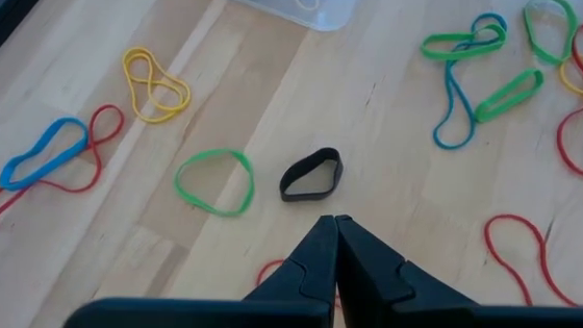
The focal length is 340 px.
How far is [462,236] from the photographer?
0.248 meters

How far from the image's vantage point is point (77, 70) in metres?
0.292

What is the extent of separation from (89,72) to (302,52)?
18.5 cm

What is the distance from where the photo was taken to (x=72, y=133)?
0.274 m

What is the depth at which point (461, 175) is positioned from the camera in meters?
0.262

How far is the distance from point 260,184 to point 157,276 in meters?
0.099

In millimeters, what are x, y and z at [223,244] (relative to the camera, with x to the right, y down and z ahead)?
(-50, 59, 247)

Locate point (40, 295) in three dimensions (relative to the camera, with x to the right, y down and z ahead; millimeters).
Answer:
(-179, 94, 236)

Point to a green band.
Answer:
[213, 178]

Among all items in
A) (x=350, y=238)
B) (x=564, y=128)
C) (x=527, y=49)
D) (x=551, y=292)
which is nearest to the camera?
(x=350, y=238)

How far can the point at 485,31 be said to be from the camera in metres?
0.303

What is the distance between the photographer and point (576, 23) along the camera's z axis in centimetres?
30.3

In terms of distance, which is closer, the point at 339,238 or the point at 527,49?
the point at 339,238

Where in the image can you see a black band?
[311, 175]

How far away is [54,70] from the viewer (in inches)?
11.49

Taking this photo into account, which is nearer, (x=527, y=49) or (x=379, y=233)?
(x=379, y=233)

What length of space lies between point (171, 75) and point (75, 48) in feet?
0.302

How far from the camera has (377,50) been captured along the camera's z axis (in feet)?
0.975
